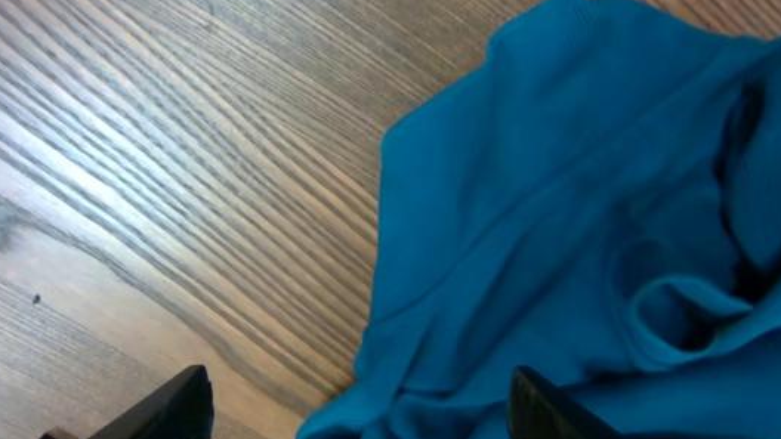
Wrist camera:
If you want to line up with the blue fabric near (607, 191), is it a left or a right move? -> right
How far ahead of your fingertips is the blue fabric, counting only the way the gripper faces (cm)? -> 11 centimetres
